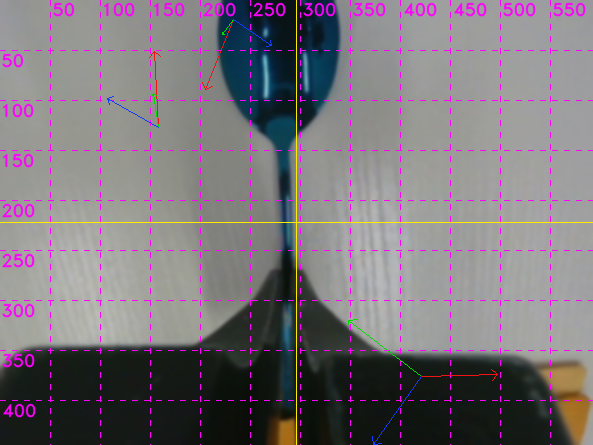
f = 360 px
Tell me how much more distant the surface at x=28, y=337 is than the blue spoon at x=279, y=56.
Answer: About 24 mm.
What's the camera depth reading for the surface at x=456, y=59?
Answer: About 136 mm.
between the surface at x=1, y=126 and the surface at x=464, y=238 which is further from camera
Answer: The surface at x=464, y=238.
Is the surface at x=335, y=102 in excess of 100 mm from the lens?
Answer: Yes.
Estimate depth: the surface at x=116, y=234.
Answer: About 141 mm.
